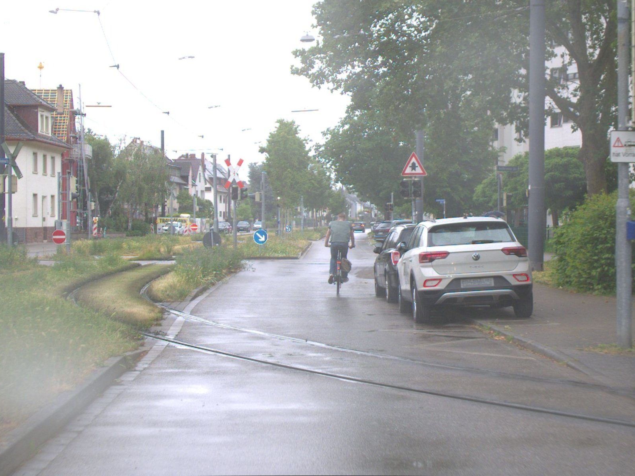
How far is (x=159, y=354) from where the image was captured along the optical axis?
15.3m

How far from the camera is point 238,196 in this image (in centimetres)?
5606

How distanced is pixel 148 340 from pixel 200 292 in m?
9.61

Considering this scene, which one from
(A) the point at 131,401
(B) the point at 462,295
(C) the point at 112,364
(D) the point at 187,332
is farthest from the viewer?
(B) the point at 462,295

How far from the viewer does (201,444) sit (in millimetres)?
9216

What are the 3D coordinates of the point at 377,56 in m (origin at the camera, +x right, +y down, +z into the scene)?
(1.91, -5.73, 43.13)

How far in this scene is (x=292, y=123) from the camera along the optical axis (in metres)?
69.0

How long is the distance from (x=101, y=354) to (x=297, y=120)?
56.6 m

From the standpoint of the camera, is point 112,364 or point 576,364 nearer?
point 112,364

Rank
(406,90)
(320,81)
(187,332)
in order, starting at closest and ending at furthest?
(187,332) < (406,90) < (320,81)

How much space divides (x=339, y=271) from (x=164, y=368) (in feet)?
47.6

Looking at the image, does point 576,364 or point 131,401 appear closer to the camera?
point 131,401

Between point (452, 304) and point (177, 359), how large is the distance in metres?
6.29

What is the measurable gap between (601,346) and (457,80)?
25.3 meters

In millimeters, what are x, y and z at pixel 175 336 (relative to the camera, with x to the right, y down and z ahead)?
(-1826, 1261, 17472)

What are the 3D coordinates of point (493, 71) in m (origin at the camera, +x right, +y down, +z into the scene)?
(5.03, -4.73, 38.88)

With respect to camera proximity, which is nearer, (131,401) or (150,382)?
(131,401)

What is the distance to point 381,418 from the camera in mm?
10293

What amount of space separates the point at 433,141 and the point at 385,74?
4427 millimetres

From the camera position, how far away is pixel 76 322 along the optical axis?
1510cm

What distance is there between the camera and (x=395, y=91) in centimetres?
4474

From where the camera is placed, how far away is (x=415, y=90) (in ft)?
142

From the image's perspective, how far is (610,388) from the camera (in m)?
12.3
